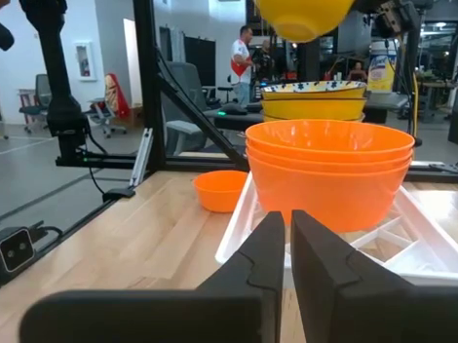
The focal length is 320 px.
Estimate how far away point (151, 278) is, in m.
0.392
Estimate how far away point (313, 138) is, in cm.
27.5
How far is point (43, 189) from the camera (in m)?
2.971
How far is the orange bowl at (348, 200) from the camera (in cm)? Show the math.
Physical size ≈ 8.6 cm
Edge pixels: (258, 192), (393, 198)
Apparent size = √((393 − 258)² + (198 − 192)²) = 135 px
Distance from the camera = focal length × physical size / apparent size = 320 × 8.6 / 135 = 20.4 cm
